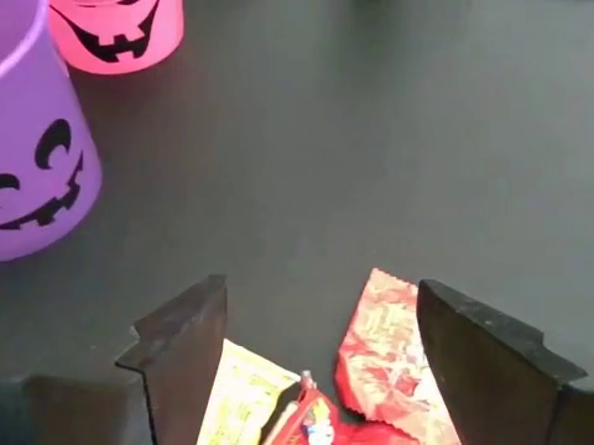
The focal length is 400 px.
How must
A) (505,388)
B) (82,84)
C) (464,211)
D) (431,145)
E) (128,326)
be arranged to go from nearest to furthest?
(505,388) < (128,326) < (464,211) < (431,145) < (82,84)

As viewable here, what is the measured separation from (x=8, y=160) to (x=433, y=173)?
0.25 m

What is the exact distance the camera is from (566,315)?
228 mm

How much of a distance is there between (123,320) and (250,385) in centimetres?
8.3

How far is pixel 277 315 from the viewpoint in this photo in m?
0.22

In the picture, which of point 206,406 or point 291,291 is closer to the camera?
point 206,406

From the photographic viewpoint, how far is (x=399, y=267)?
241 millimetres

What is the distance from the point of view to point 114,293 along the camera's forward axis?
228mm

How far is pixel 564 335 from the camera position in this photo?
0.728 ft

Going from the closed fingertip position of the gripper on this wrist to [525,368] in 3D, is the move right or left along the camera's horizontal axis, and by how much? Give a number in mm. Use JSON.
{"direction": "right", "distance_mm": 27}

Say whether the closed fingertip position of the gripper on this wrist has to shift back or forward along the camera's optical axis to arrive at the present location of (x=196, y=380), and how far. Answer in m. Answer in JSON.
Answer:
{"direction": "back", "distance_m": 0.031}

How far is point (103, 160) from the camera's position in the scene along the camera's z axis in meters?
0.28

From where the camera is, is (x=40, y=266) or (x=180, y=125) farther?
(x=180, y=125)

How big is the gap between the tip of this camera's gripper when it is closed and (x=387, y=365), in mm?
114

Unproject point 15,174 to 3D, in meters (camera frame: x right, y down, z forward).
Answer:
(-0.136, -0.023, 0.190)

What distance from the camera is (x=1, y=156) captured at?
17.9 centimetres

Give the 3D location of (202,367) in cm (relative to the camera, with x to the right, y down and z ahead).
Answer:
(-2.0, 3.0, 8.2)

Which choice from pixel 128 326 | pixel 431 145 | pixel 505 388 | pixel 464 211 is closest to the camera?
pixel 505 388

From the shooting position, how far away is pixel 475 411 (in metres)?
0.08

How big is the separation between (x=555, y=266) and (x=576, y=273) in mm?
12

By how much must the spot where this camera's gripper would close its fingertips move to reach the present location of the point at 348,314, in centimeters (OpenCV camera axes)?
(2.0, 3.3, 11.6)

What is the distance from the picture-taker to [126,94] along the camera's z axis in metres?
0.32

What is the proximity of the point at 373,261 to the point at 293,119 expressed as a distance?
0.13m

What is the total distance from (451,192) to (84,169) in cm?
23.5

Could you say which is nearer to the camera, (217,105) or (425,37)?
(217,105)

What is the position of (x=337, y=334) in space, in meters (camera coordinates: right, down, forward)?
(0.022, 0.061, 0.219)
